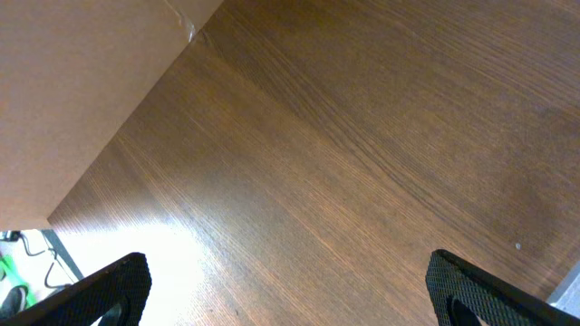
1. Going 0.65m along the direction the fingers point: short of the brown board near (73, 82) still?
No.
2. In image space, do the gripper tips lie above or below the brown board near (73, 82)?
Below.
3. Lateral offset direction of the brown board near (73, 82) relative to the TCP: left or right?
Left.
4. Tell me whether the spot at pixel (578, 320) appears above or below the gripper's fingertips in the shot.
Below.
